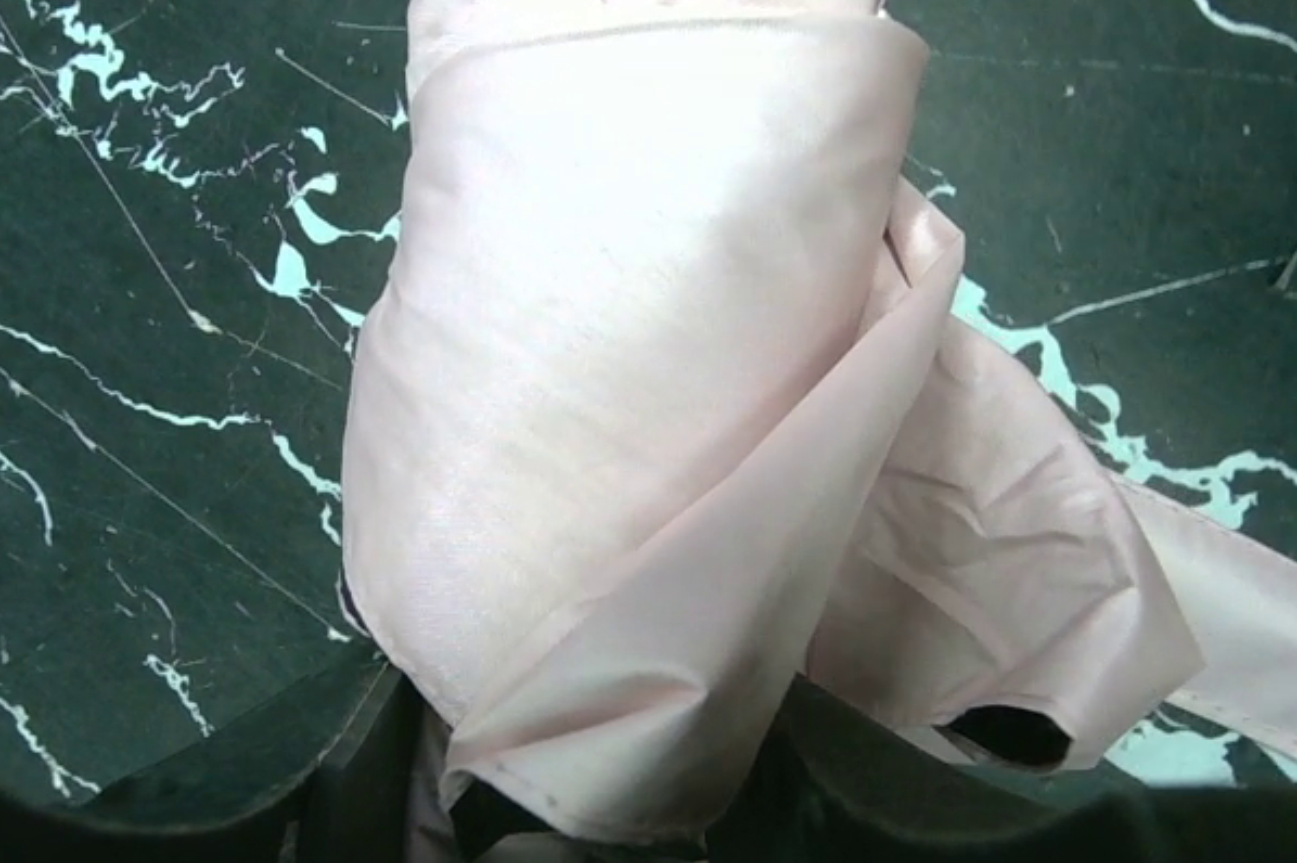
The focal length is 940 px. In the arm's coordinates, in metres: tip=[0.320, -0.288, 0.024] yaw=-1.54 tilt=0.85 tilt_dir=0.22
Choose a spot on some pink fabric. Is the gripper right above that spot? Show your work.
Pink fabric: at (718, 480)
Spot straight below the gripper: (569, 616)
Offset right in the picture ≈ 0.026 m
Offset up in the picture ≈ 0.023 m
Picture right, in the arm's axes = (cos(yaw), sin(yaw)) = (cos(-1.54), sin(-1.54)) = (0.031, -1.000)
Picture up, in the arm's axes = (-sin(yaw), cos(yaw)) = (1.000, 0.031)
Move = offset right × picture right + offset up × picture up = 0.026 × (0.031, -1.000) + 0.023 × (1.000, 0.031) = (0.024, -0.025) m
New position = tip + move = (0.320, -0.288) + (0.024, -0.025) = (0.344, -0.313) m
Length of the move = √(0.024² + (-0.025)²) = 0.035 m
Lined up (within 0.02 m)? 0.035 ≥ 0.02, so no
